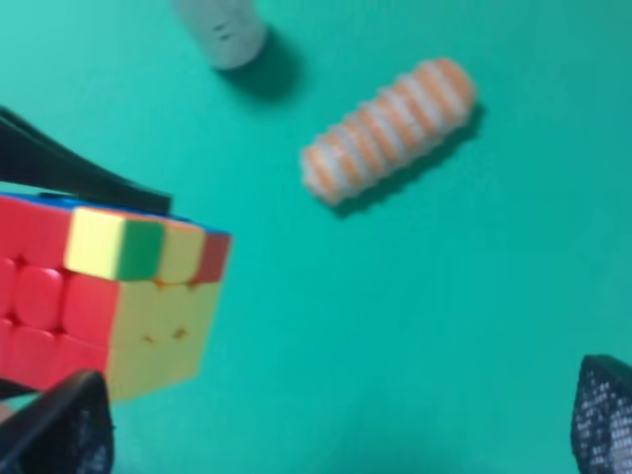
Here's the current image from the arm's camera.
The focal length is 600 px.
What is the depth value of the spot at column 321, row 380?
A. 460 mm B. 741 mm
A

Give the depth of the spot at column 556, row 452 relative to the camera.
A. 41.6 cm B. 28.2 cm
A

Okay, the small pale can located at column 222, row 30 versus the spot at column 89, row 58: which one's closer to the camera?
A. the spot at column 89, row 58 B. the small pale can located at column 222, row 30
B

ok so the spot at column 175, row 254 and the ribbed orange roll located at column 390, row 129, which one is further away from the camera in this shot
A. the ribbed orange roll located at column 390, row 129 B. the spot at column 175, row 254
A

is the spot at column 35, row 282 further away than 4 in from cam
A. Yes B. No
A

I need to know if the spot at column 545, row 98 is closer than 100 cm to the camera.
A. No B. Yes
B

